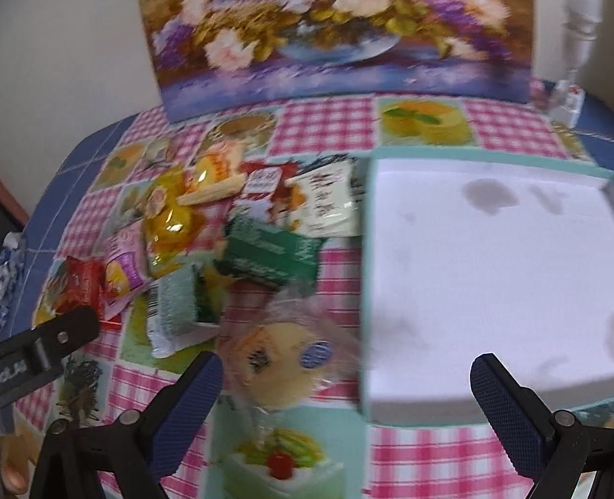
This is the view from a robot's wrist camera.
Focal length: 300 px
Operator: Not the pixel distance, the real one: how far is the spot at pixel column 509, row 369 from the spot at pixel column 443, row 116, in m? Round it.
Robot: Just about 0.30 m.
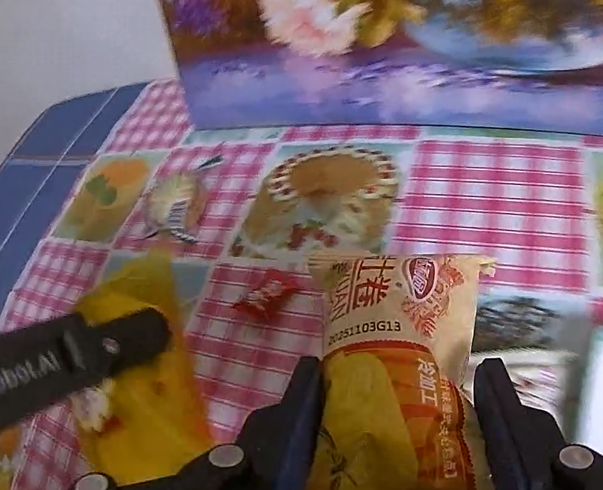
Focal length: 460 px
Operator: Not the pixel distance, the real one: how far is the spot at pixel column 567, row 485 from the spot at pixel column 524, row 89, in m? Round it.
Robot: Just about 0.30 m.
